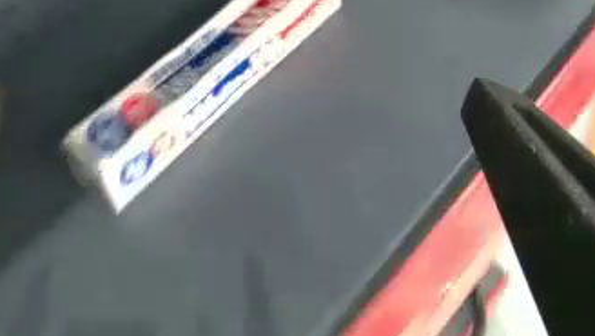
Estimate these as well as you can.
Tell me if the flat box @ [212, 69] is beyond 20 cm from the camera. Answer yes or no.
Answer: Yes.
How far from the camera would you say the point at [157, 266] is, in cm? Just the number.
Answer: 28.5
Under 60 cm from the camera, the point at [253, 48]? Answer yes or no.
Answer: Yes.
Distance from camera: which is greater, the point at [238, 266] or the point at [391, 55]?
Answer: point at [391, 55]
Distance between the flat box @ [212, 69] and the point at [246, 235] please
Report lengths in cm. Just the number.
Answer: 8.9
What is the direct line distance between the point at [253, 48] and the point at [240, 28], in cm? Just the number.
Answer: 1.4
